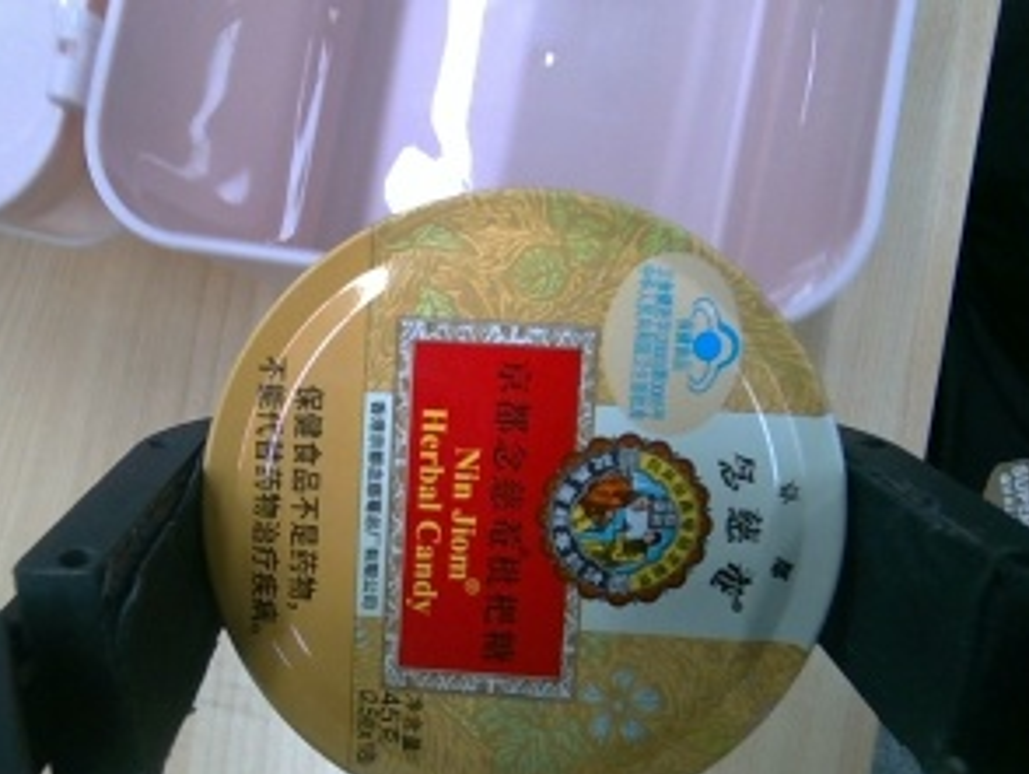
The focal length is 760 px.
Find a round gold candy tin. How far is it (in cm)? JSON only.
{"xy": [523, 502], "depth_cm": 7.8}
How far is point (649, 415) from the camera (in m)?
0.077
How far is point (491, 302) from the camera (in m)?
0.077
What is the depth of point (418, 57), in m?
0.279
